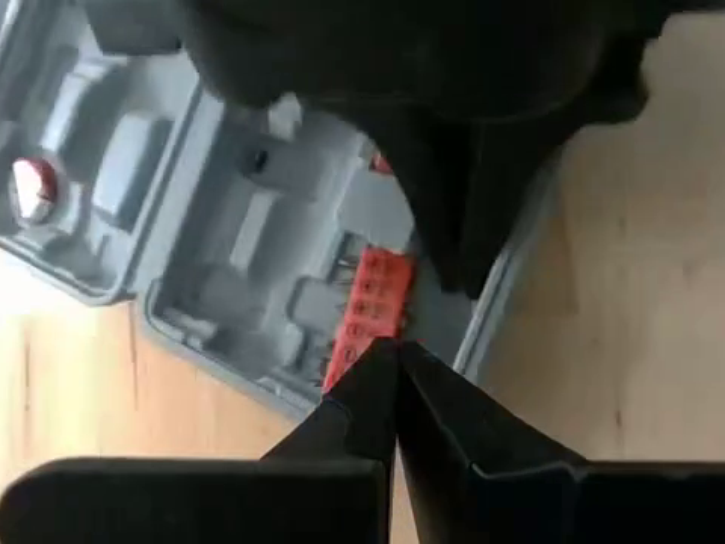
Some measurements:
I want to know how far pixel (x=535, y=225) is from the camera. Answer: 148 mm
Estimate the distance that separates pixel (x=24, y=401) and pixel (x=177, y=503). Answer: 241 mm
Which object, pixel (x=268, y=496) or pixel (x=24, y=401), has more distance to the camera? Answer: Pixel (x=24, y=401)
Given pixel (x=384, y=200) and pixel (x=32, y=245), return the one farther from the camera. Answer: Pixel (x=32, y=245)
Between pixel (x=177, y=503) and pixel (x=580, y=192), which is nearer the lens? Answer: Pixel (x=177, y=503)
